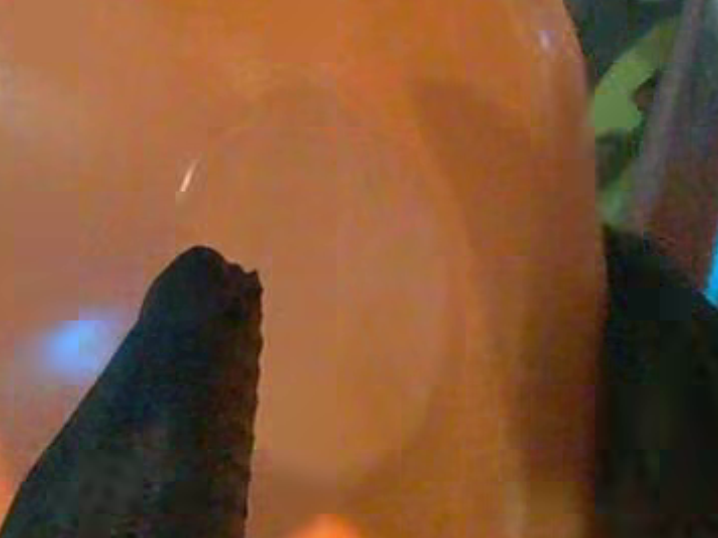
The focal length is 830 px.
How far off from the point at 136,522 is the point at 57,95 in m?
0.163

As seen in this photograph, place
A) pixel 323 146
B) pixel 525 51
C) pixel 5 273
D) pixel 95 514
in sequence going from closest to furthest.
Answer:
pixel 95 514 → pixel 525 51 → pixel 323 146 → pixel 5 273

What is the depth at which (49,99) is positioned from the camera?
0.201 meters

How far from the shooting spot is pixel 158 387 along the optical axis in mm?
71

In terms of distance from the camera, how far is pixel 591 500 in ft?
0.261

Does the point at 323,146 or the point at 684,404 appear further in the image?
the point at 323,146

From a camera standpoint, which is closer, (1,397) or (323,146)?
(323,146)

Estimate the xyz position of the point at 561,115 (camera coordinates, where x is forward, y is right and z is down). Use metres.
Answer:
(0.081, 0.020, -0.015)

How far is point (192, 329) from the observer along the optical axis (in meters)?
0.080

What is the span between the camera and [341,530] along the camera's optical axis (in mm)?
158

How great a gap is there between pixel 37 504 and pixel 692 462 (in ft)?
0.174

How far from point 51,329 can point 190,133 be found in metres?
0.067

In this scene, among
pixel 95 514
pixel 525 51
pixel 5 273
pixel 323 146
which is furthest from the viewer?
pixel 5 273

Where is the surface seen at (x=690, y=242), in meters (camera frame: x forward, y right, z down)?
(0.120, 0.049, -0.004)

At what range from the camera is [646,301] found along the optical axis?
0.266 ft

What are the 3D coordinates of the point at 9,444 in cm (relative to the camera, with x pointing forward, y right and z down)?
(21.7, -9.4, 4.7)

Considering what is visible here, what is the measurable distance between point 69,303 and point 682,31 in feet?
0.533

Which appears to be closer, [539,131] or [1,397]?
[539,131]

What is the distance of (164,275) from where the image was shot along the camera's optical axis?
9.2 cm

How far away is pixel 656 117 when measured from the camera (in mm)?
130

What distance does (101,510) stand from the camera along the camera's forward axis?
62 mm

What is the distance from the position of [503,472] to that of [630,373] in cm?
1.6

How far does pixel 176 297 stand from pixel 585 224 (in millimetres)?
43
